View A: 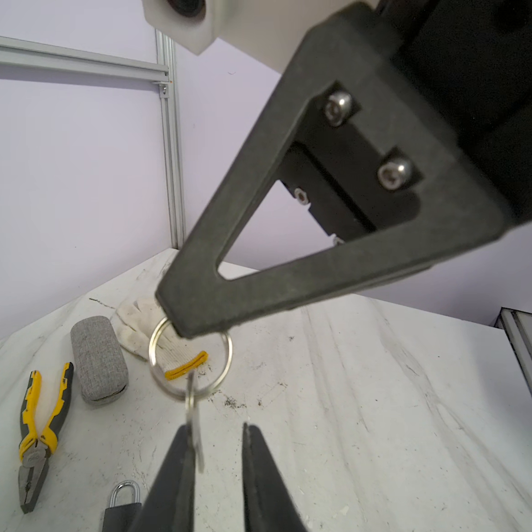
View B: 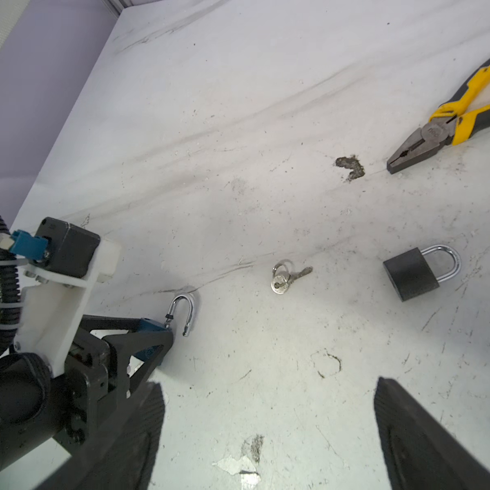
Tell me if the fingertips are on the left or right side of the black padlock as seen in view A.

right

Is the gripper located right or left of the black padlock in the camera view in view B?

left

